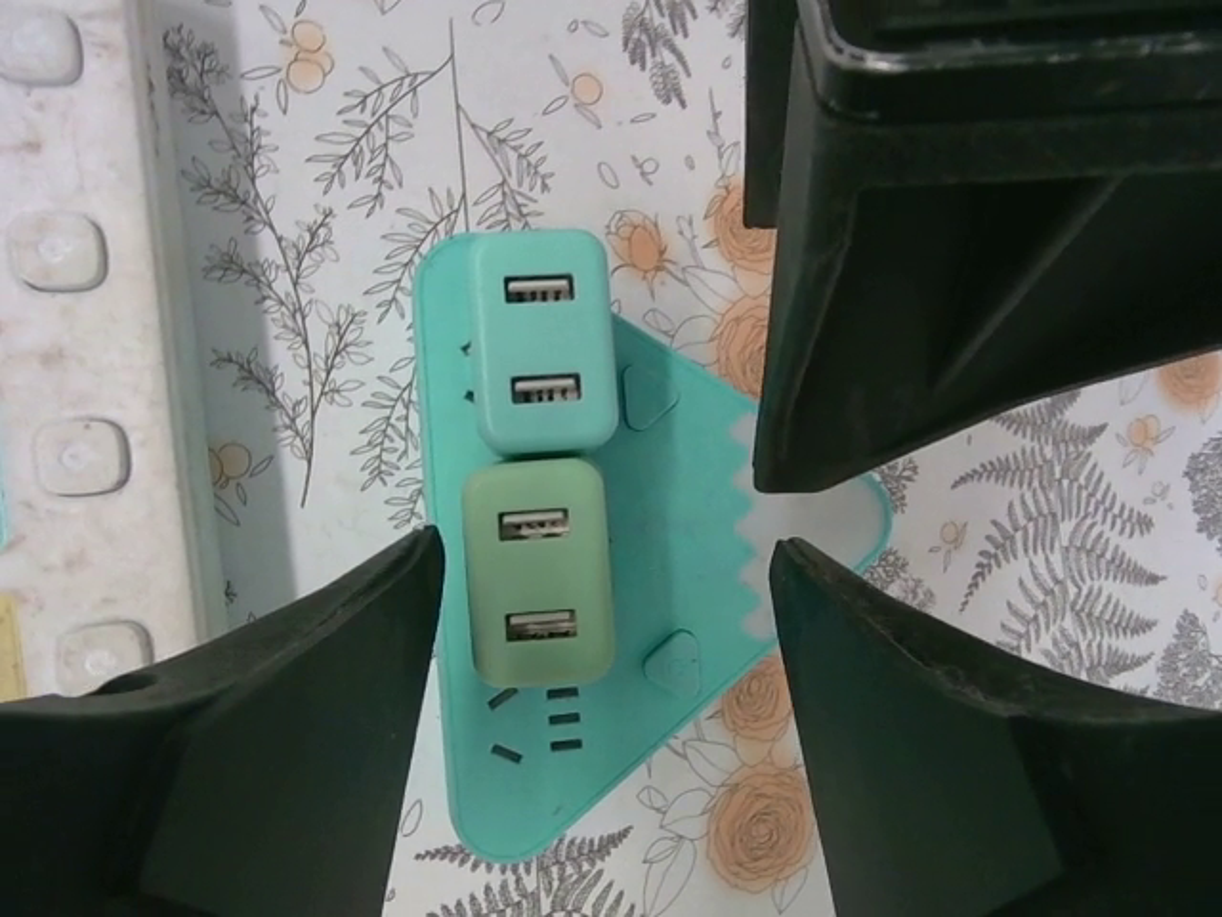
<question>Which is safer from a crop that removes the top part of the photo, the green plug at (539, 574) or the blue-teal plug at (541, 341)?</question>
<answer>the green plug</answer>
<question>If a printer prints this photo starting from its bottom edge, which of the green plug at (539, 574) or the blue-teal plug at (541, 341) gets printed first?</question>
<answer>the green plug</answer>
